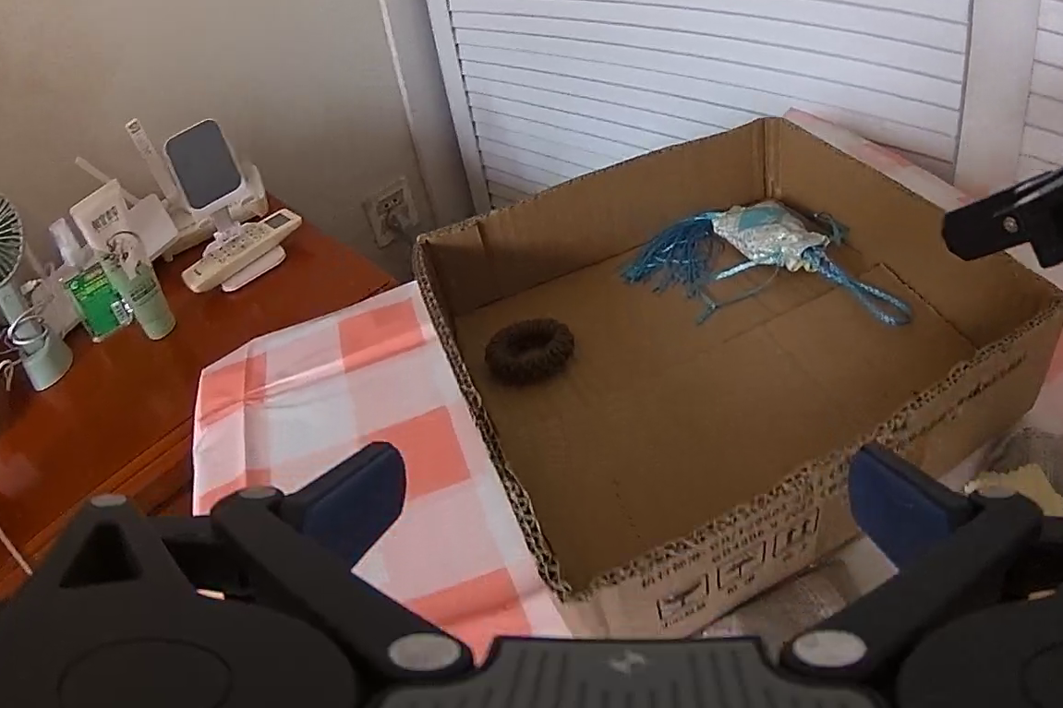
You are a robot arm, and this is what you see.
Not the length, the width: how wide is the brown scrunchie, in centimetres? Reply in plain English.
My estimate is 4.7 cm.

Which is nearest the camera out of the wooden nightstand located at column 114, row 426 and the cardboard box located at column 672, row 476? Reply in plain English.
Closer: the cardboard box

